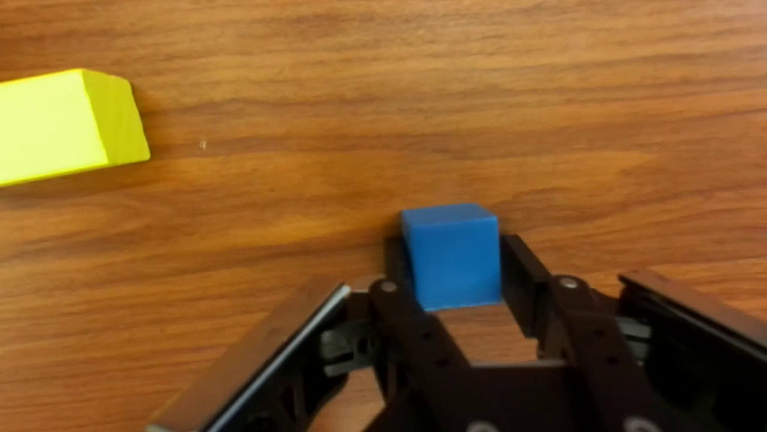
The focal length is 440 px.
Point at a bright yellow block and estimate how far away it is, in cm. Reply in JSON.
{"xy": [54, 129], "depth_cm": 12.9}
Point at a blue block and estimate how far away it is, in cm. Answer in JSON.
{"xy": [457, 263], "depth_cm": 14.5}
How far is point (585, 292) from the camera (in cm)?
11.3
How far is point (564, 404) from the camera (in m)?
0.081
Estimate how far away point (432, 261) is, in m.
0.144
